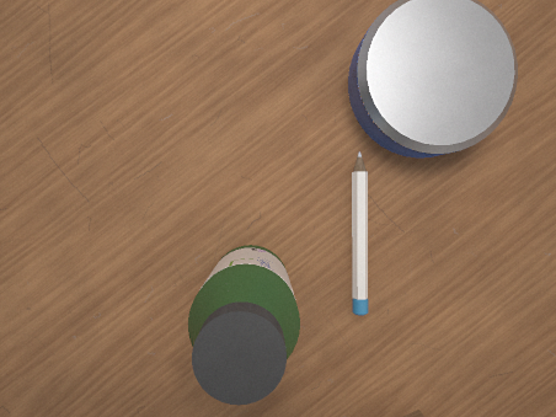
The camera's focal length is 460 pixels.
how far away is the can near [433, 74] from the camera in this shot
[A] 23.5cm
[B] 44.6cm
[A] 23.5cm

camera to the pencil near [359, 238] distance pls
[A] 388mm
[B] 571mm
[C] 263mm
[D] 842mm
[C] 263mm

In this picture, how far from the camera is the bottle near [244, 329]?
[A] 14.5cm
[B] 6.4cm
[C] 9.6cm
[A] 14.5cm

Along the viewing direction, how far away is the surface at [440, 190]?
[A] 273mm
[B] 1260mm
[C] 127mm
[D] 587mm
[A] 273mm

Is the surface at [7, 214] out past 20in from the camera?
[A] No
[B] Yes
[A] No

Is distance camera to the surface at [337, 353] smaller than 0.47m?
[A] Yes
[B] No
[A] Yes

